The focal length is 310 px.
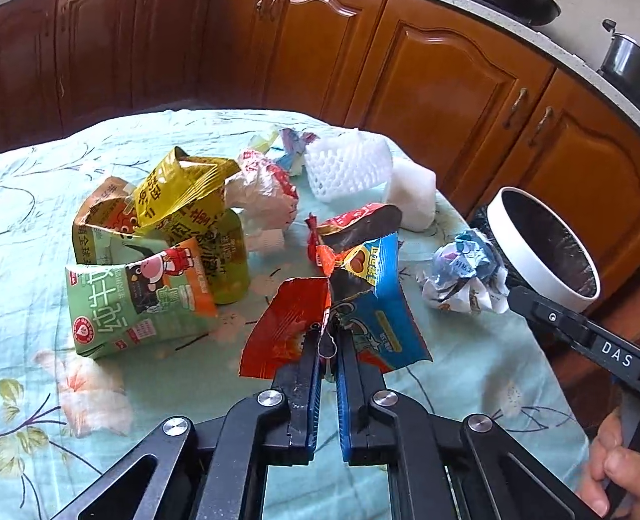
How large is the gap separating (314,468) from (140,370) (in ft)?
0.355

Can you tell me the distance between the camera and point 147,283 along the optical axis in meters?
0.130

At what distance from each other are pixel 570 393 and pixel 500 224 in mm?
655

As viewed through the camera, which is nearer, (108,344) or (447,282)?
(108,344)

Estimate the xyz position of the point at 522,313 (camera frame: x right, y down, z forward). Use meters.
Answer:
(0.140, 0.037, 0.178)

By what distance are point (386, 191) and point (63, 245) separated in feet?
0.930

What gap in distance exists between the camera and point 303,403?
0.077m

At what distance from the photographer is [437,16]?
52.7 cm

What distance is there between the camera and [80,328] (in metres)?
0.115

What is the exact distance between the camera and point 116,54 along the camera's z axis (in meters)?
0.856

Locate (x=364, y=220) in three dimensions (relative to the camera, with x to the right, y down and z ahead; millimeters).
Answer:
(26, -23, 178)

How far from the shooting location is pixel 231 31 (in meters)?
0.980

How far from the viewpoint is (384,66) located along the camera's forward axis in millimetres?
697

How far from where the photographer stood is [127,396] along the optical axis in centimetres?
13.1

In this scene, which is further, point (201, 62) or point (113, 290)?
point (201, 62)

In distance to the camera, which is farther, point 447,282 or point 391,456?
point 447,282

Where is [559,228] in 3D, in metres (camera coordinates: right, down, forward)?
(0.380, -0.051, 0.379)

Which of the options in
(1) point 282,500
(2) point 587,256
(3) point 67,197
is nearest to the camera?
(1) point 282,500

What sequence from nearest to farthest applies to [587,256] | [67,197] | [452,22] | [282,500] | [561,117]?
[282,500]
[67,197]
[587,256]
[561,117]
[452,22]

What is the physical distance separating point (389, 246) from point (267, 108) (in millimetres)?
1127

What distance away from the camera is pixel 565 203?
54.2 cm

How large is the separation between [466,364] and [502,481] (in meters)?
0.171

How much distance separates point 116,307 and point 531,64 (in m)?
0.784
